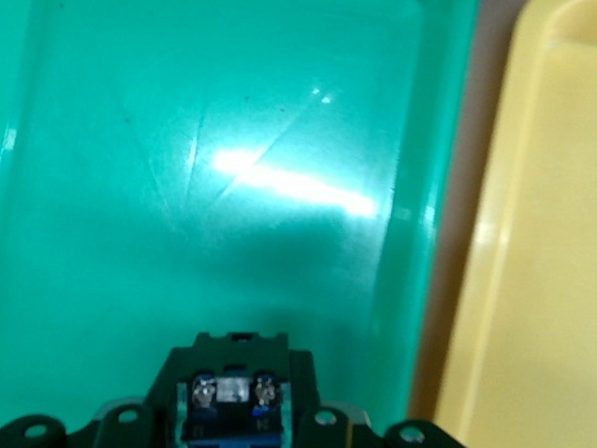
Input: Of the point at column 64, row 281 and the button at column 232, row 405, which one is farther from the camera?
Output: point at column 64, row 281
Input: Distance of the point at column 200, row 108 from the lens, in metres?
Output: 0.262
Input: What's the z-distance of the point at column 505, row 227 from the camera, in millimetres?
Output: 235
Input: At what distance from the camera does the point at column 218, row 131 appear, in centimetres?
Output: 26.3
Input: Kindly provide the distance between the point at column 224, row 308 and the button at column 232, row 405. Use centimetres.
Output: 13.4
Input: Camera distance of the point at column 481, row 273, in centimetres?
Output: 23.5
